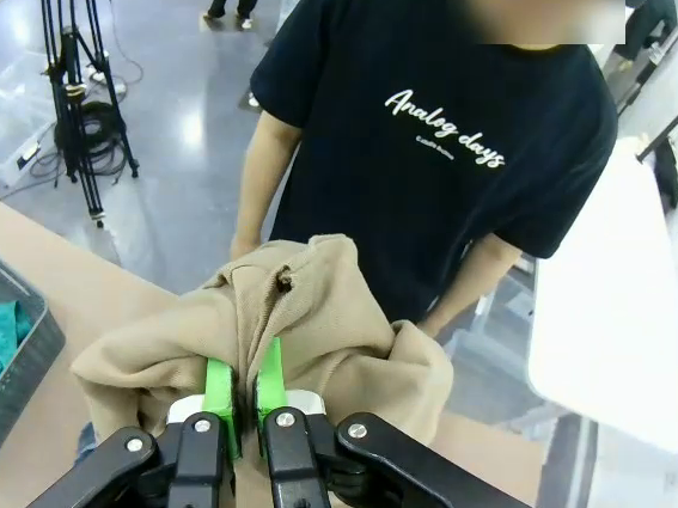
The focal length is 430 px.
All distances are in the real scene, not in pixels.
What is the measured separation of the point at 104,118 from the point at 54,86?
2.521 feet

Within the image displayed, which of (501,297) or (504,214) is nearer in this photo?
(504,214)

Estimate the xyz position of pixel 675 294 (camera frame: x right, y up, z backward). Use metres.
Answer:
(1.056, -0.122, -1.071)

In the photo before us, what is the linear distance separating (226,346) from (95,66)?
1473 millimetres

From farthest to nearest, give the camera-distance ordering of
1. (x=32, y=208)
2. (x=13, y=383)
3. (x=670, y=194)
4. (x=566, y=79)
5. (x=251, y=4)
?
(x=251, y=4) → (x=670, y=194) → (x=32, y=208) → (x=13, y=383) → (x=566, y=79)

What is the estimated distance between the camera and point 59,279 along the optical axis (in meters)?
0.63

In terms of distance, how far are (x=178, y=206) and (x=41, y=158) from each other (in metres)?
0.79

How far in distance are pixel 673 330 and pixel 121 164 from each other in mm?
2245

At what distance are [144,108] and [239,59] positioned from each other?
27.49 inches

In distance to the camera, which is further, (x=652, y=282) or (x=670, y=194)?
(x=670, y=194)

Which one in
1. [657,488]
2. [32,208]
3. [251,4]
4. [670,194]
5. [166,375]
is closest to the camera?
[166,375]

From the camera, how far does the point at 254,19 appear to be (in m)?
2.68

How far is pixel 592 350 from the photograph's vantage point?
862mm

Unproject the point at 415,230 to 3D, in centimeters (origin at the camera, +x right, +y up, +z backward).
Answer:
(10.3, 3.2, -57.8)

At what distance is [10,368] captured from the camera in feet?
1.43

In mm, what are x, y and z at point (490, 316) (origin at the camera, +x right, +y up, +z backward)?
(676, -274, -1842)

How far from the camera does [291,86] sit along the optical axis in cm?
53.1

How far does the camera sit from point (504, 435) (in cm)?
69.4

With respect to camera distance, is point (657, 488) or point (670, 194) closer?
point (657, 488)

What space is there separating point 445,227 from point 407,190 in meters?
0.07

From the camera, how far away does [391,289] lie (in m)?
0.68

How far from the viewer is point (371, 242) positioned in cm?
62.3

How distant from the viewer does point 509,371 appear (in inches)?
68.04
